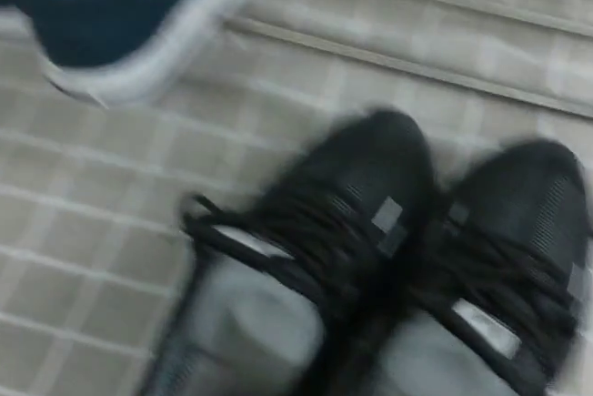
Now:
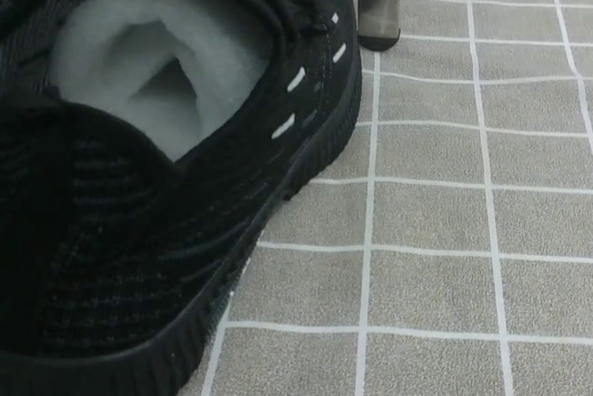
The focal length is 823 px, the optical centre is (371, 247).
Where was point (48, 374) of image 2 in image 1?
out of view
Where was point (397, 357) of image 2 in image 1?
out of view
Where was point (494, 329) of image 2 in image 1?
out of view
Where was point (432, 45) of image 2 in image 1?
out of view
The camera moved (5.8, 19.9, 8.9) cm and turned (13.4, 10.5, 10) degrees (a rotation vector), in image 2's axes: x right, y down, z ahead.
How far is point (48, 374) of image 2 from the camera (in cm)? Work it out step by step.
In image 1: out of view, so can't triangulate
Estimated depth ≈ 22.8 cm
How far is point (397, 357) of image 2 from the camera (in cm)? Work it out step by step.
In image 1: out of view, so can't triangulate
Estimated depth ≈ 27.5 cm
